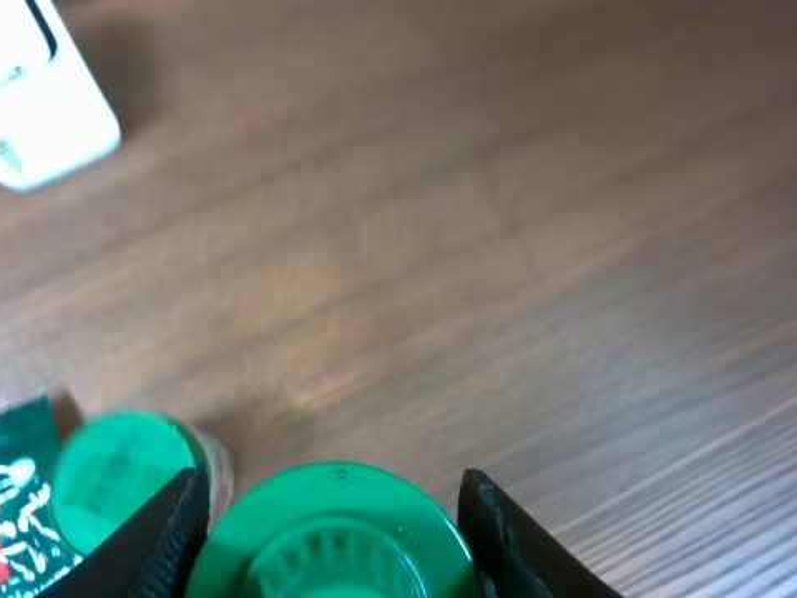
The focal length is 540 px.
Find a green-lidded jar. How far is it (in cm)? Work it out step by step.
Location: (334, 532)
Edges: (215, 529), (455, 529)
Size in the image = 455 − 215 = 240 px
Physical size ≈ 3.5 cm
Distance from the camera = focal length × physical size ÷ size in the image = 540 × 3.5 ÷ 240 = 7.9 cm
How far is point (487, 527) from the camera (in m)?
0.076
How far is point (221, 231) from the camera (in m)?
0.365
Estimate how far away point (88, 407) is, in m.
0.327
